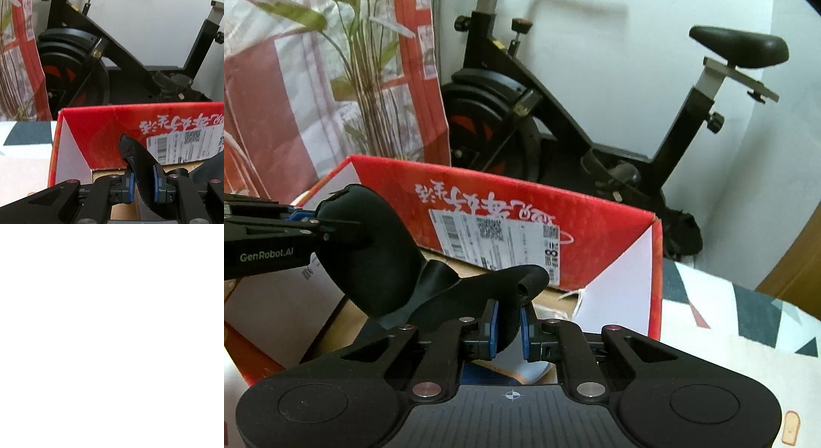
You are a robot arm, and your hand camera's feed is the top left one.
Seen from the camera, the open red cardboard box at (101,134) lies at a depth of 0.23 m.
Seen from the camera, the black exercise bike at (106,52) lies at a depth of 0.72 m.
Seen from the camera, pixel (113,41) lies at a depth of 0.69 m.
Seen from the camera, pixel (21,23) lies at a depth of 0.48 m.
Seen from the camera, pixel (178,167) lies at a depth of 0.28 m.
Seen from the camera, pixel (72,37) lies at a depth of 0.66 m.
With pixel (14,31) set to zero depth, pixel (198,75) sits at 0.60 m.
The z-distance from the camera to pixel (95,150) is 0.25 m.
